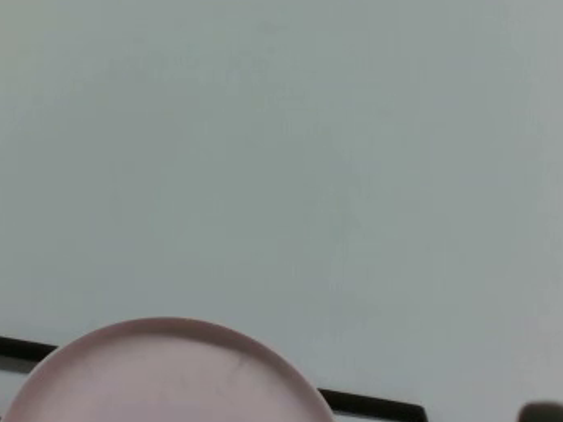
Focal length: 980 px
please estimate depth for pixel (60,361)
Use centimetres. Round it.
approx. 49 cm
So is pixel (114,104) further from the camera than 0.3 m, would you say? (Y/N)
Y
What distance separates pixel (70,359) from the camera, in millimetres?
approx. 497 mm
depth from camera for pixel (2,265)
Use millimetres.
approx. 594 mm
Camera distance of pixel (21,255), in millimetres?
approx. 590 mm
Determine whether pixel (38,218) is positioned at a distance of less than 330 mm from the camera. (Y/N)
N
